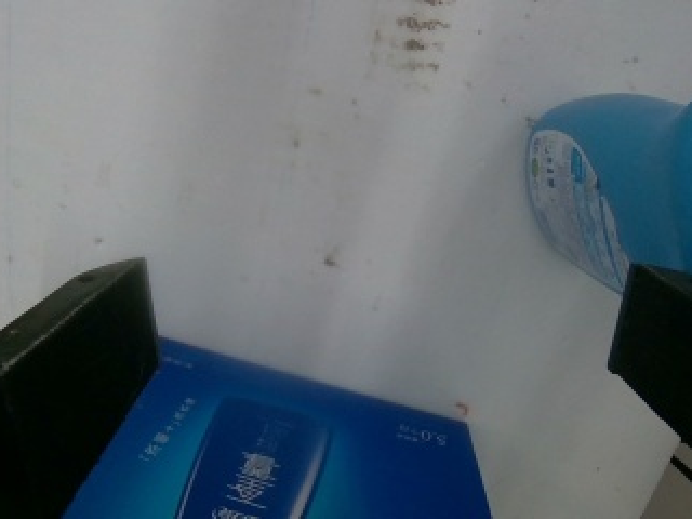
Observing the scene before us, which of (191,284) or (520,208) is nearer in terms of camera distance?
(520,208)

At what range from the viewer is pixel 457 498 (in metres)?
0.251

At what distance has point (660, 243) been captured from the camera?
12.9 centimetres

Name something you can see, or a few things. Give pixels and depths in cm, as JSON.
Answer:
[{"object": "bottle", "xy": [656, 204], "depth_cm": 13.4}, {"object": "box", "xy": [288, 448], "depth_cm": 25.3}]

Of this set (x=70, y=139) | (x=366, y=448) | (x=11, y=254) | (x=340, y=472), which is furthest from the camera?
(x=11, y=254)

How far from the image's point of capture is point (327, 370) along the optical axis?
322 mm

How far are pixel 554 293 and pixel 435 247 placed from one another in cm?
8.0

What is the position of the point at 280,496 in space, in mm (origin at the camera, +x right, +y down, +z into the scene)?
(-31, 112, 219)

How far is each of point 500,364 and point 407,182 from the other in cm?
13.5

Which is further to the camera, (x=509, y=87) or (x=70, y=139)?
(x=70, y=139)

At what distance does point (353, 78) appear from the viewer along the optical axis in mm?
271

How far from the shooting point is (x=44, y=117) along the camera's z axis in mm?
291

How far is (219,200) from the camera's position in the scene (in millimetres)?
296

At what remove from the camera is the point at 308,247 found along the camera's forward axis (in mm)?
300

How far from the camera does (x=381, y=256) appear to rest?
0.297 m

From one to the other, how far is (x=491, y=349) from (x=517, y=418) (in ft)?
0.181

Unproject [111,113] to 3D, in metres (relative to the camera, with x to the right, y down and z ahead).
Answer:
(-0.146, -0.091, 0.287)

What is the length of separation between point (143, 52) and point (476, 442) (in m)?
0.332
